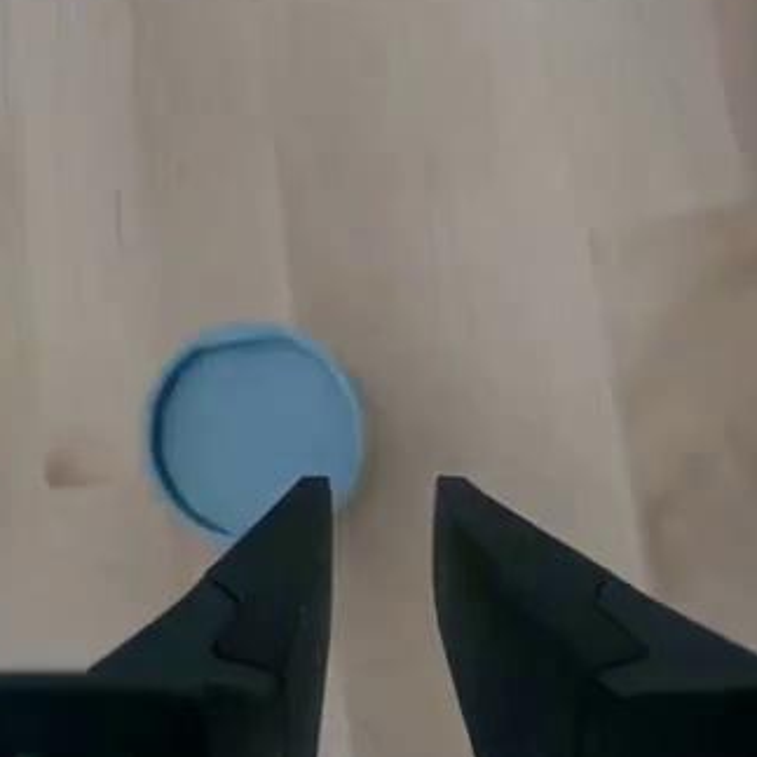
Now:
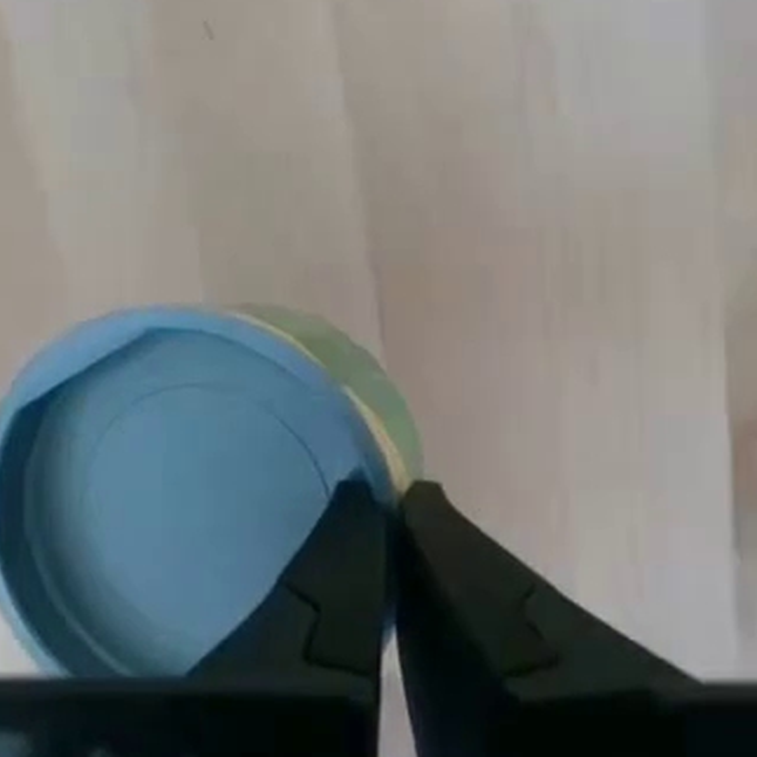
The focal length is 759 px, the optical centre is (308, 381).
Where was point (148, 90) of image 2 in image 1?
[127, 213]
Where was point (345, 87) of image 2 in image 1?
[283, 210]
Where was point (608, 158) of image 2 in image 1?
[498, 261]
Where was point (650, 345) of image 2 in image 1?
[551, 424]
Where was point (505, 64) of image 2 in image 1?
[410, 190]
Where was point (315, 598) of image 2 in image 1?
on the gripper
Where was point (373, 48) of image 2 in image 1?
[306, 180]
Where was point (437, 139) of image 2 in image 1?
[356, 248]
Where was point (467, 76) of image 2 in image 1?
[380, 199]
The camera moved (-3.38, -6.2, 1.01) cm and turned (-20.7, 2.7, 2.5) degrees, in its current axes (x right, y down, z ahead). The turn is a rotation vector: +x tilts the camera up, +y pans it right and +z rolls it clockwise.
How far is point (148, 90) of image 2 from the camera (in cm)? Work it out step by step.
Match in image 1: (127, 213)
Lens distortion: small
Corrected for the turn = (127, 213) rotated by (20.7, -2.7, -2.5) degrees = (40, -109)
Shift in y = -109 − 90 = -199 px
Pixels from centre = -109 − 381 = -490 px
Depth = (focal length × move down − pixels from centre × move ahead) ÷ shift = (759 × (-6.2) − (-490) × 1.01) ÷ (-199) = (-4705.8 − (-494.9)) ÷ (-199) = -4210.9 ÷ (-199) = 21.2 cm
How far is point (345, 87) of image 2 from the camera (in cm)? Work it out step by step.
Match in image 1: (283, 210)
Lens distortion: small
Corrected for the turn = (283, 210) rotated by (20.7, -2.7, -2.5) degrees = (224, -118)
Shift in y = -118 − 87 = -205 px
Pixels from centre = -118 − 381 = -499 px
Depth = (focal length × move down − pixels from centre × move ahead) ÷ shift = (759 × (-6.2) − (-499) × 1.01) ÷ (-205) = (-4705.8 − (-503.99)) ÷ (-205) = -4201.81 ÷ (-205) = 20.5 cm
